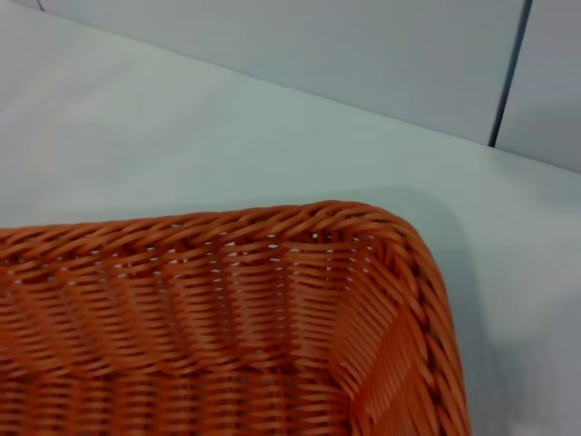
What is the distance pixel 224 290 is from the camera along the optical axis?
30.1 centimetres

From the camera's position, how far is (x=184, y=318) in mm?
311

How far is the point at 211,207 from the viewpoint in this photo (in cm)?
41.0

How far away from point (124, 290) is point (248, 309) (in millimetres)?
68

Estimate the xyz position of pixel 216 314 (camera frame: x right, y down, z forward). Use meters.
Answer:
(-0.045, 0.054, 0.310)

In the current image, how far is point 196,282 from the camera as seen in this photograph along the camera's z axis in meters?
0.296

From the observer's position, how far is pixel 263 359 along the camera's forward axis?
0.328 metres

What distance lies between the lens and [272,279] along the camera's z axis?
0.974 ft

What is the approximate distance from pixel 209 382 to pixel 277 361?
4.2cm

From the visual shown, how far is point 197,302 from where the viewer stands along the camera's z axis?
0.998ft

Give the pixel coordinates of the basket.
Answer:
(271, 309)

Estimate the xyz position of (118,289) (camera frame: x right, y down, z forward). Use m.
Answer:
(-0.097, 0.038, 0.300)

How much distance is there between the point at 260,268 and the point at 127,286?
2.86 inches

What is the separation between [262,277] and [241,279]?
0.012 m

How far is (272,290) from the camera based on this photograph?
0.985ft
